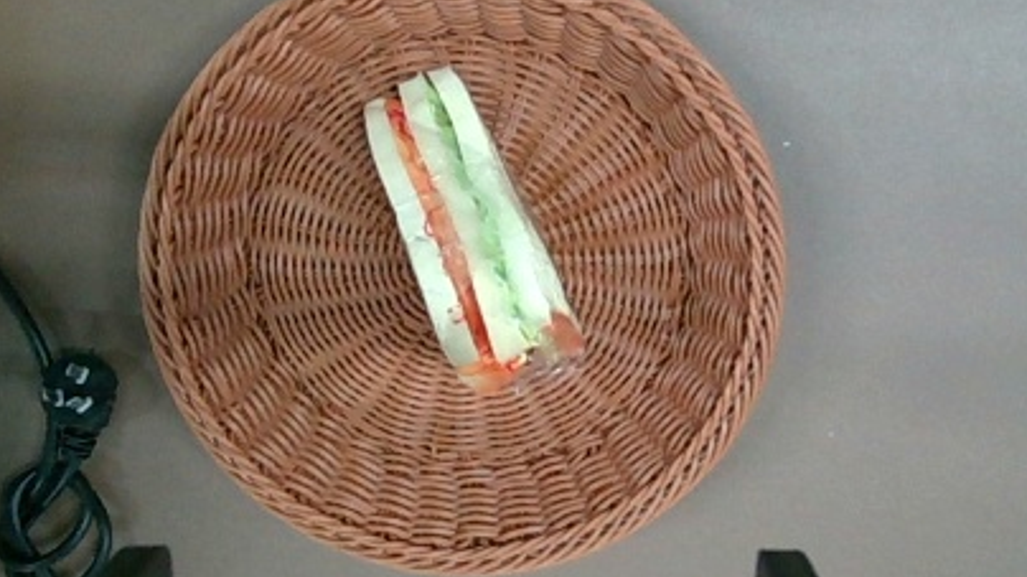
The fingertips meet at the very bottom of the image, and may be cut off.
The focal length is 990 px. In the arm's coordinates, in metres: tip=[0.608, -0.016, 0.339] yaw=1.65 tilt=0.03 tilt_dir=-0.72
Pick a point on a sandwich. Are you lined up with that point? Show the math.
Sandwich: at (491, 285)
Spot straight below the gripper: (524, 273)
Gap right in the picture: about -0.012 m
Gap up in the picture: about -0.004 m
Picture right, in the arm's axes = (cos(yaw), sin(yaw)) = (cos(1.65), sin(1.65)) = (-0.079, 0.997)
Picture up, in the arm's axes = (-sin(yaw), cos(yaw)) = (-0.997, -0.079)
Move = gap right * picture right + gap up * picture up = -0.012 * (-0.079, 0.997) + (-0.004) * (-0.997, -0.079) = (0.005, -0.012) m
Target = tip + move = (0.608, -0.016) + (0.005, -0.012) = (0.613, -0.028) m
Distance to move = sqrt(0.005^2 + (-0.012)^2) = 0.013 m
Lined up (within 0.02 m)? 0.013 < 0.02, so yes
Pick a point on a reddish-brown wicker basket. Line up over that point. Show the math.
Reddish-brown wicker basket: at (303, 367)
Spot straight below the gripper: (524, 273)
Gap right in the picture: about -0.117 m
Gap up in the picture: about -0.070 m
Picture right, in the arm's axes = (cos(yaw), sin(yaw)) = (cos(1.65), sin(1.65)) = (-0.079, 0.997)
Picture up, in the arm's axes = (-sin(yaw), cos(yaw)) = (-0.997, -0.079)
Move = gap right * picture right + gap up * picture up = -0.117 * (-0.079, 0.997) + (-0.070) * (-0.997, -0.079) = (0.079, -0.111) m
Target = tip + move = (0.608, -0.016) + (0.079, -0.111) = (0.687, -0.127) m
Distance to move = sqrt(0.079^2 + (-0.111)^2) = 0.136 m
Lined up before the move (within 0.02 m)? 0.136 >= 0.02, so no
